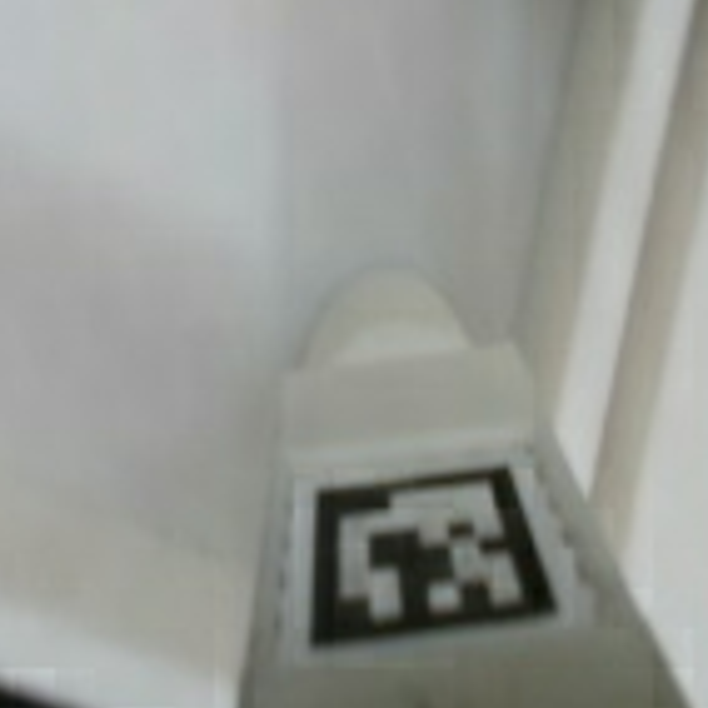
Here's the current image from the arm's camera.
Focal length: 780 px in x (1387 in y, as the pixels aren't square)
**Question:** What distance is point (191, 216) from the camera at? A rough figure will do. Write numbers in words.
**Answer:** thirteen centimetres

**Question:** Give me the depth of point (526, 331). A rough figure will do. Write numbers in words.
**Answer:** thirteen centimetres

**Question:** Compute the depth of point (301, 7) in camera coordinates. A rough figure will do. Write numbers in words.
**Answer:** thirteen centimetres

